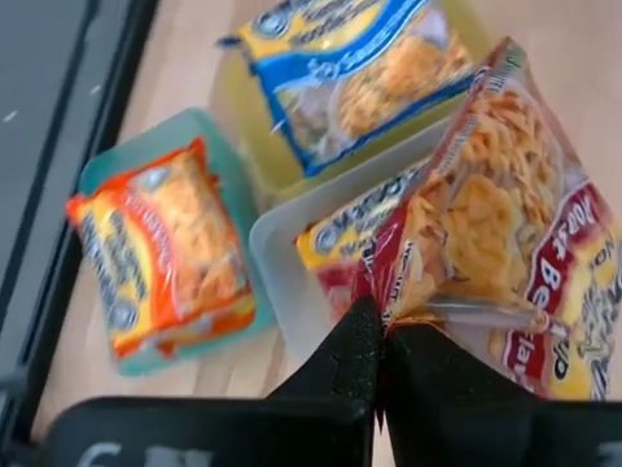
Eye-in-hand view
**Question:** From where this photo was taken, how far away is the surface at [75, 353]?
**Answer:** around 408 millimeters

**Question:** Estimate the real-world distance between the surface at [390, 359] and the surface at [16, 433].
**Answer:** around 450 millimeters

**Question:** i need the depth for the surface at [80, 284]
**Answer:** around 425 millimeters

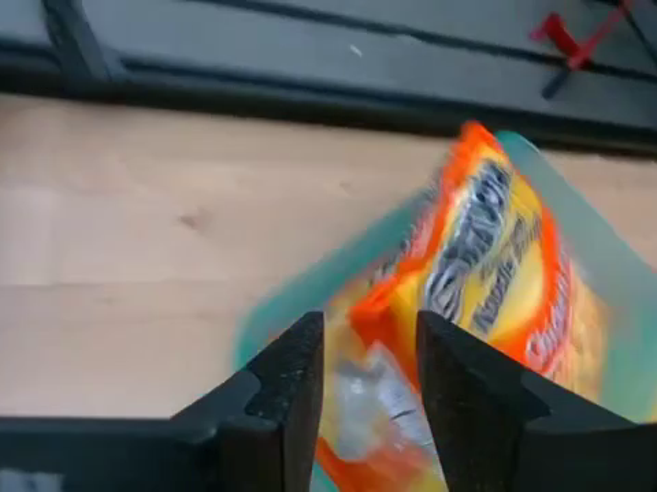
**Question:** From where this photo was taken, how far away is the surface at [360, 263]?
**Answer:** around 246 millimeters

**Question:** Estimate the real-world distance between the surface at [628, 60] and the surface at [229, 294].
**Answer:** around 3149 millimeters

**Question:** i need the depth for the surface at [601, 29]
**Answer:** around 2632 millimeters

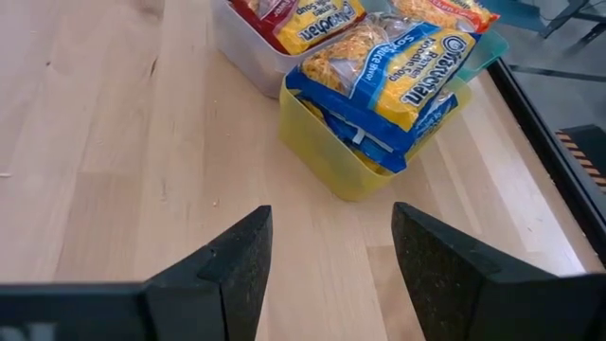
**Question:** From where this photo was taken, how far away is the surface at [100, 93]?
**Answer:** around 286 millimeters

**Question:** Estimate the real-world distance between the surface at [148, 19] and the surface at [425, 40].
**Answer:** around 303 millimeters

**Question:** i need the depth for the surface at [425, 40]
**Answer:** around 269 millimeters

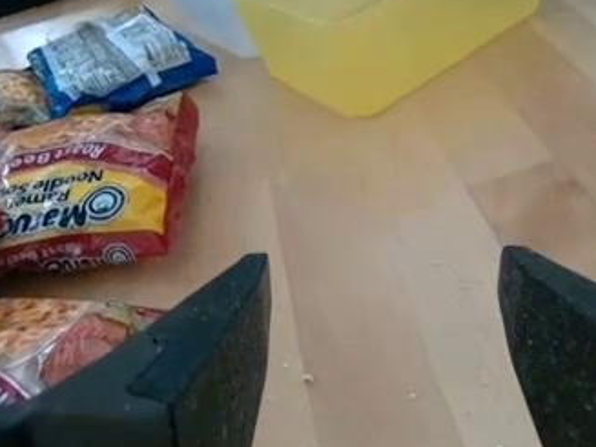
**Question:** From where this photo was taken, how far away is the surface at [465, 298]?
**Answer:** around 240 millimeters

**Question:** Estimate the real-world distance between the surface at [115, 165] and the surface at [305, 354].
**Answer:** around 145 millimeters

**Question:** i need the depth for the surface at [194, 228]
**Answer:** around 314 millimeters

